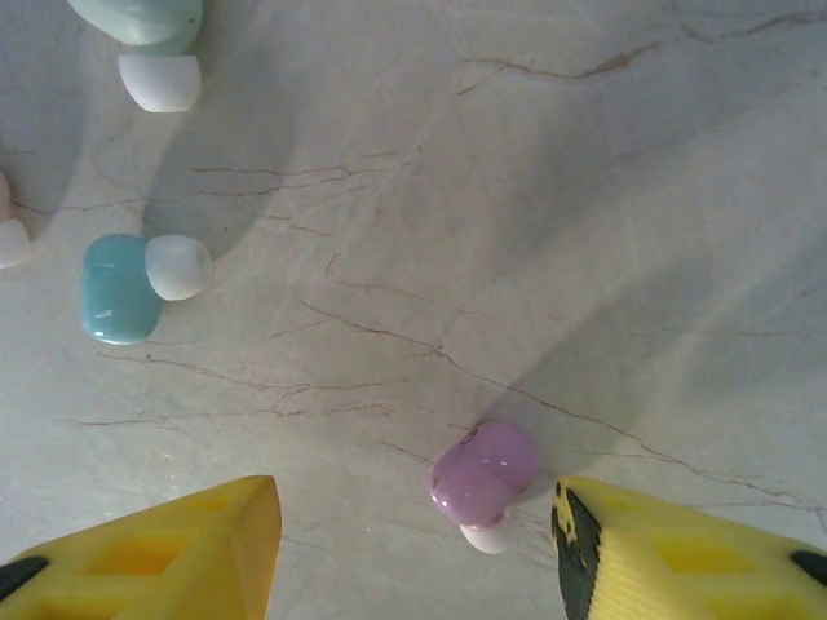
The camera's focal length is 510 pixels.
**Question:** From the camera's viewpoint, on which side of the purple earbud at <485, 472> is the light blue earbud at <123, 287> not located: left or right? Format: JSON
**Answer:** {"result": "right"}

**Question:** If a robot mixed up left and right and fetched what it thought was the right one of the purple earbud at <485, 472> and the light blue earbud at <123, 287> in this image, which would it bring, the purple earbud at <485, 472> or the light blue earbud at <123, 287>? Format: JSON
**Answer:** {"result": "the light blue earbud"}

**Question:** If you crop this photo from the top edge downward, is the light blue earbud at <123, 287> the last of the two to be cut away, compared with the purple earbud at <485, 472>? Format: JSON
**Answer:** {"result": "no"}

